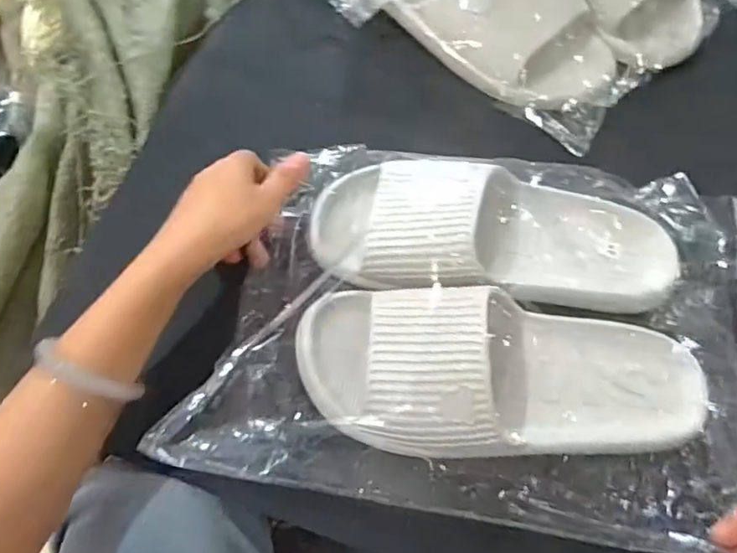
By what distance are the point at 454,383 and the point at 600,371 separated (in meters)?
0.108

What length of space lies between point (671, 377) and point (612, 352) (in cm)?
3.7

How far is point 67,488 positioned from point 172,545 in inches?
3.09

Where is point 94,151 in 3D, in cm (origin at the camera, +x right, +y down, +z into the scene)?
(-24.3, -11.1, 51.3)

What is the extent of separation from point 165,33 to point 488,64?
11.75 inches

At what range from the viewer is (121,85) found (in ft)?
1.759

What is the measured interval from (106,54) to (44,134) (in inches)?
3.81

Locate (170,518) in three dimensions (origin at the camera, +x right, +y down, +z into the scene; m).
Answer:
(-0.125, 0.152, 0.381)

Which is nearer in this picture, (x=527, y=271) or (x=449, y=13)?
(x=527, y=271)

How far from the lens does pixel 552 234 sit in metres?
0.434

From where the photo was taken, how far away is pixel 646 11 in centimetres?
52.4

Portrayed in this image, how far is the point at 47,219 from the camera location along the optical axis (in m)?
0.515

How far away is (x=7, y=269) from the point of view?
499 millimetres

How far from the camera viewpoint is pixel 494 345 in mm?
407

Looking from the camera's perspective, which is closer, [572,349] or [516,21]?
[572,349]

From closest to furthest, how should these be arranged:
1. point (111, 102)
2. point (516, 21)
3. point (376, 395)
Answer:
point (376, 395) → point (516, 21) → point (111, 102)

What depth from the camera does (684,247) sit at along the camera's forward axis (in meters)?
0.434

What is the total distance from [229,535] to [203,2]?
496mm

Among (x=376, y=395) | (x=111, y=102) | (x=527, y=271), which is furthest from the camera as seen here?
(x=111, y=102)

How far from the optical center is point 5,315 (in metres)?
0.512

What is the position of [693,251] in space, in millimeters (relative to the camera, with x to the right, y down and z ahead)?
(231, -18, 433)

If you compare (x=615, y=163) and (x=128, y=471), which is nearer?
(x=128, y=471)

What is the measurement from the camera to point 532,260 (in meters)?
0.433
